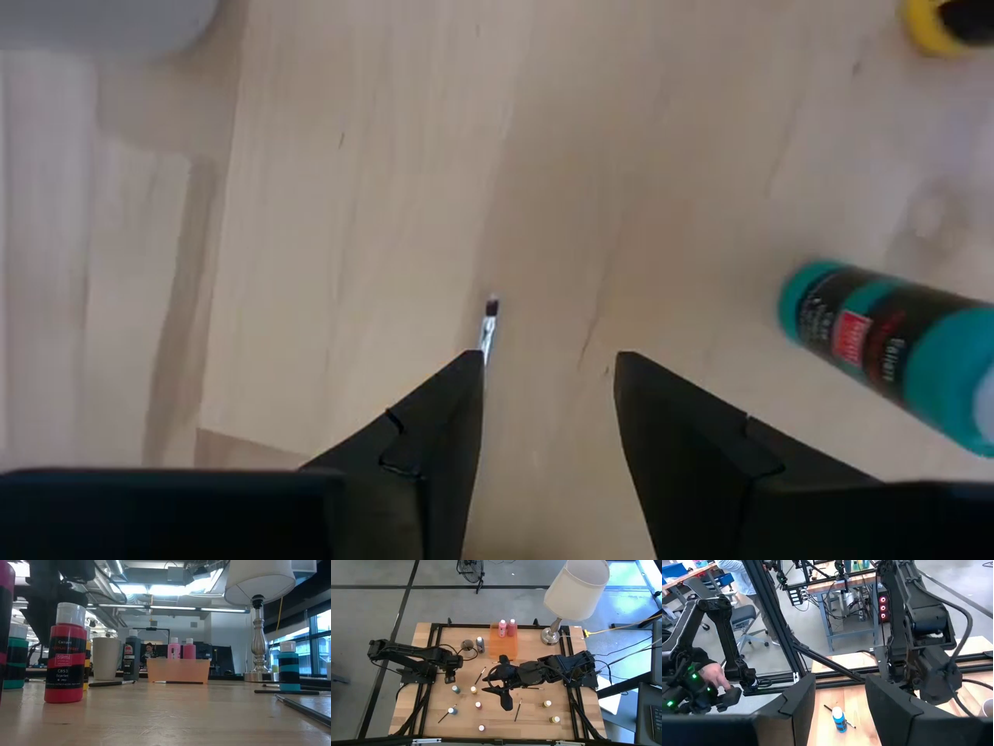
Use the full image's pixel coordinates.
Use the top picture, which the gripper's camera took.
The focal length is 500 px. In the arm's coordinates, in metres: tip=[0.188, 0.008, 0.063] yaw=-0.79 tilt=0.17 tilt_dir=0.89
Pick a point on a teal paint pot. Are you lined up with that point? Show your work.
Teal paint pot: at (888, 350)
Spot straight below the gripper: (533, 299)
Offset right in the picture ≈ 0.091 m
Offset up in the picture ≈ -0.002 m
Picture right, in the arm's axes = (cos(yaw), sin(yaw)) = (cos(-0.79), sin(-0.79)) = (0.704, -0.710)
Picture up, in the arm's axes = (-sin(yaw), cos(yaw)) = (0.710, 0.704)
Move = offset right × picture right + offset up × picture up = 0.091 × (0.704, -0.710) + (-0.002) × (0.710, 0.704) = (0.063, -0.066) m
Target = tip + move = (0.188, 0.008) + (0.063, -0.066) = (0.251, -0.058) m
Length of the move = √(0.063² + (-0.066)²) = 0.091 m
Lined up (within 0.02 m)? 0.091 ≥ 0.02, so no
